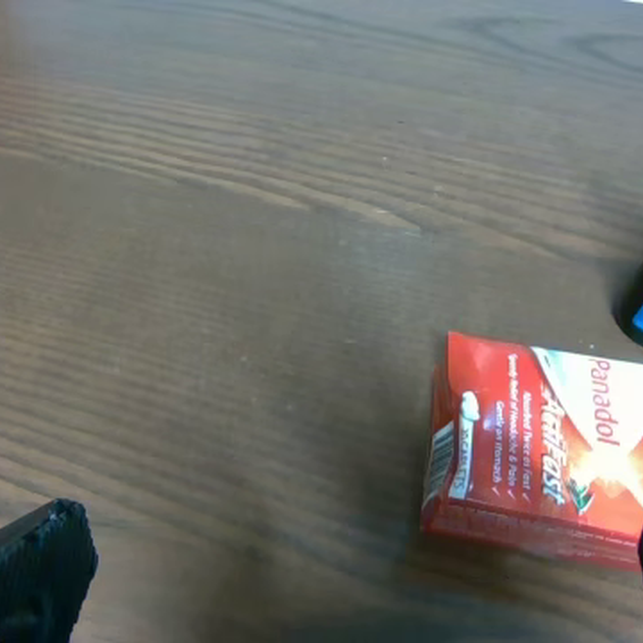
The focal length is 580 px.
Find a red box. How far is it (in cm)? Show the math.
Position in the image: (552, 458)
Opposite edges: (536, 552), (569, 354)
Apparent size = √((569 - 536)² + (552 - 354)²) = 201 px
Real size ≈ 7.2 cm
Distance = focal length · real size / apparent size = 580 · 7.2 / 201 = 20.8 cm
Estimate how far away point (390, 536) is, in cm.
21.0
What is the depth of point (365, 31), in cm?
44.2
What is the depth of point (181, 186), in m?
0.32
